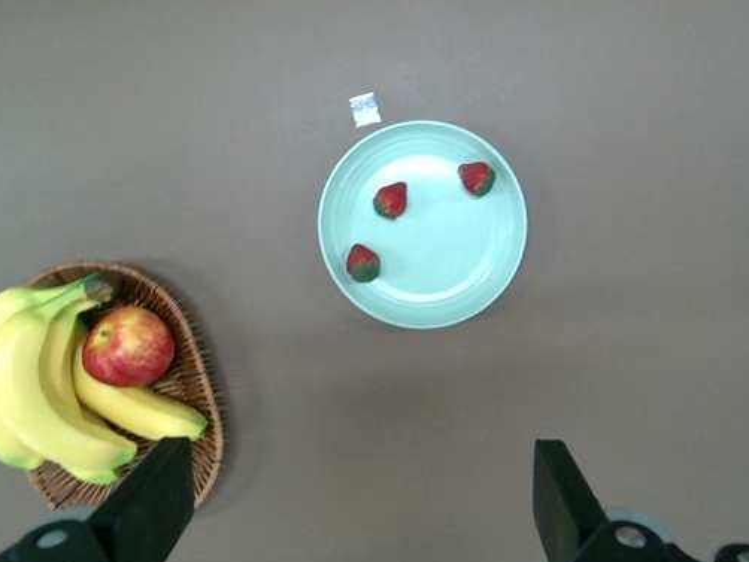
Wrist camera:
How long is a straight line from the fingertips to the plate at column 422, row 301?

about 40.3 centimetres

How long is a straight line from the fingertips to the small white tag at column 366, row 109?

about 44.1 centimetres

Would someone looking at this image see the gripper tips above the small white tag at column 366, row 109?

no

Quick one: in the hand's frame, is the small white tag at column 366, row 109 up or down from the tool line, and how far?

up: 14.7 centimetres

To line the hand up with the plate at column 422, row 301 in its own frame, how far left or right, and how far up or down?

right: 3.1 centimetres / down: 4.0 centimetres

